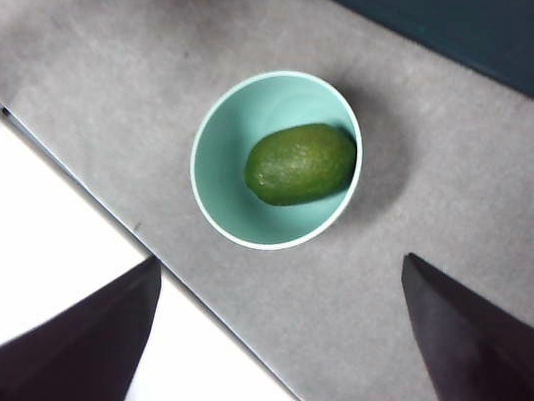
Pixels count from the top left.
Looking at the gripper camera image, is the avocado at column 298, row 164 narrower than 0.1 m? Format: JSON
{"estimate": true}
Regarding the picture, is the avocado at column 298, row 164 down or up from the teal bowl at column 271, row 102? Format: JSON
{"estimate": "down"}
